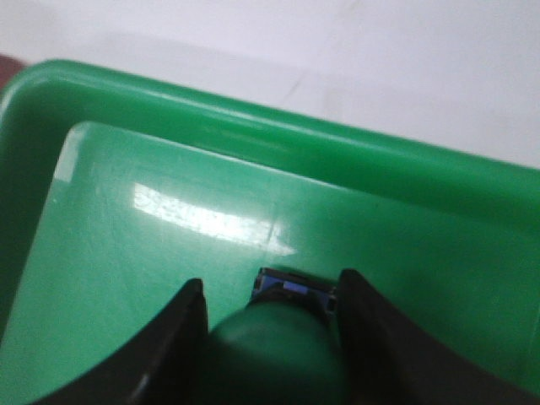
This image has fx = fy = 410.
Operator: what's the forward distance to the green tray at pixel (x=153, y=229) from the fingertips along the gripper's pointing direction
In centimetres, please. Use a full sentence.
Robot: The gripper's remaining advance to be level with the green tray at pixel (x=153, y=229) is 7.1 centimetres.
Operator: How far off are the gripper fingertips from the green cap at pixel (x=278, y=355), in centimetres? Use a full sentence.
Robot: Measured from the fingertips, the green cap at pixel (x=278, y=355) is 2.6 centimetres away.
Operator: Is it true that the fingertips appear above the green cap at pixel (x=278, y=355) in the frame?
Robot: Yes.
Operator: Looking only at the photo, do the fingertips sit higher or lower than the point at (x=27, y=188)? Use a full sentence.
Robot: In the photo, the fingertips appear lower than the point at (x=27, y=188).
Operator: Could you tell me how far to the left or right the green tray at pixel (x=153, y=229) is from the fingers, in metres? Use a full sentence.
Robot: The sideways correction needed to align the end effector with the green tray at pixel (x=153, y=229) is 0.055 metres to the left.
